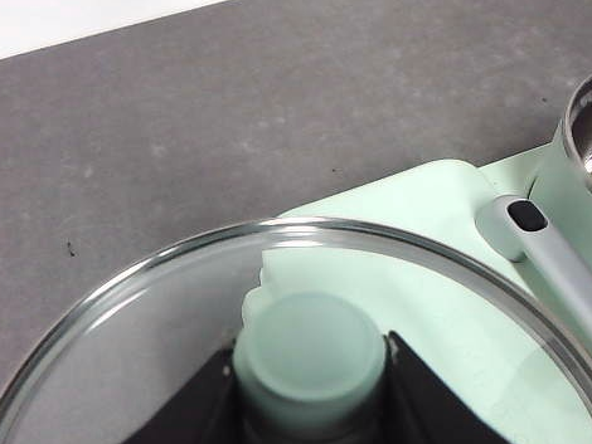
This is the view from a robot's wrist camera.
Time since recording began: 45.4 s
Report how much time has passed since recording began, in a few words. 45.4 s
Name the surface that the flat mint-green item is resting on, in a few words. a dark grey surface
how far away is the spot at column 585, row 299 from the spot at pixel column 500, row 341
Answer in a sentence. The distance separating the spot at pixel column 500, row 341 and the spot at column 585, row 299 is roughly 0.152m.
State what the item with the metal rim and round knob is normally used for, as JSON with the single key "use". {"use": "covering a pot or pan while cooking"}
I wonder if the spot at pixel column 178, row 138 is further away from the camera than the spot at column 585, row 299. yes
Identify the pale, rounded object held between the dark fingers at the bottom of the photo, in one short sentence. It is the knob of a clear lid.
